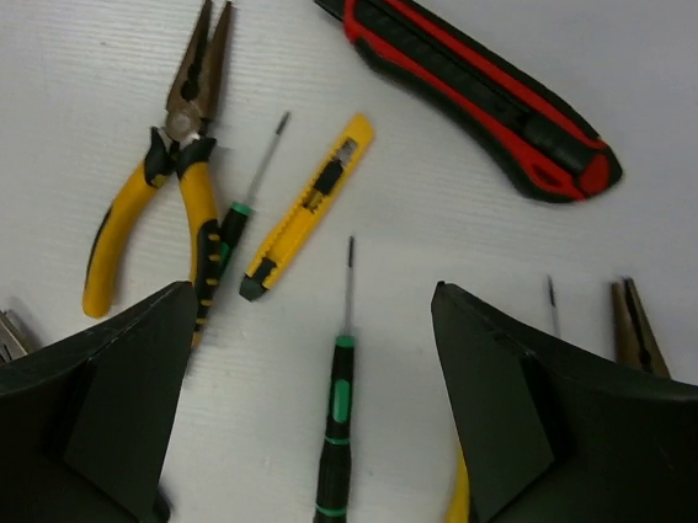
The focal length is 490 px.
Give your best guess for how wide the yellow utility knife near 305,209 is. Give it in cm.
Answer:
It's about 1.5 centimetres across.
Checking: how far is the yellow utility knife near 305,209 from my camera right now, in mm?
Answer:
Maybe 230 millimetres.
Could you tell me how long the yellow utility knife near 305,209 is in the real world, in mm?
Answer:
Looks like 101 millimetres.
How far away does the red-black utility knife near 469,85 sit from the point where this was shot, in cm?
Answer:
The depth is 21.0 centimetres.
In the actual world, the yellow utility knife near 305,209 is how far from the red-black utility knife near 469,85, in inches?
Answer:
Approximately 3.6 inches.
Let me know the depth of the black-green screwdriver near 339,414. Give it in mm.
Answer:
About 229 millimetres.
